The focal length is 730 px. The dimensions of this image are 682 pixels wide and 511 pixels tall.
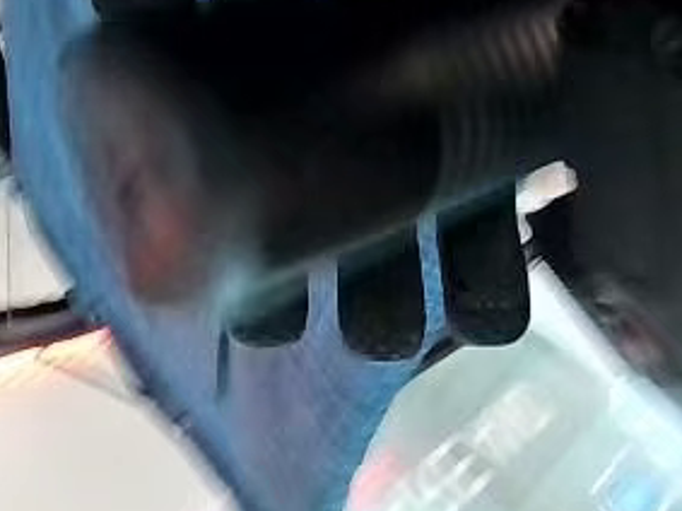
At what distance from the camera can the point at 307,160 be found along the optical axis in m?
0.087

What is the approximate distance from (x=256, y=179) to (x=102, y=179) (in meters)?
0.026

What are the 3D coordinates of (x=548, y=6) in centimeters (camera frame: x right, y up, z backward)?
(2.4, 2.9, -8.4)

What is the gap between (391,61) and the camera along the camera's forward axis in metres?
0.085

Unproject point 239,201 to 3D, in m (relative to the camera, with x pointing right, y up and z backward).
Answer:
(-0.012, 0.007, -0.088)

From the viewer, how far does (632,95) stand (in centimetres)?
7.5

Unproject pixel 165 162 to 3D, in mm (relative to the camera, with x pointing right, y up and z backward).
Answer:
(-22, 12, -91)

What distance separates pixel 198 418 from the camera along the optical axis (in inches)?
10.97

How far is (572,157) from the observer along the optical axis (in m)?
0.091

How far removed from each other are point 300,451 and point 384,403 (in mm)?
49

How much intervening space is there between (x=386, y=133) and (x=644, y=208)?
0.100 ft

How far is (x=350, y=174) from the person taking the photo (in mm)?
89

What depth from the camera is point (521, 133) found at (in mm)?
88

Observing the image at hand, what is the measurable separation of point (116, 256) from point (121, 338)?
264 millimetres

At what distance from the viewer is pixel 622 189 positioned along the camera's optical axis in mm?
82

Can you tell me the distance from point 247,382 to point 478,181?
0.148 metres

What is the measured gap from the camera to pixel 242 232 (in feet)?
0.293
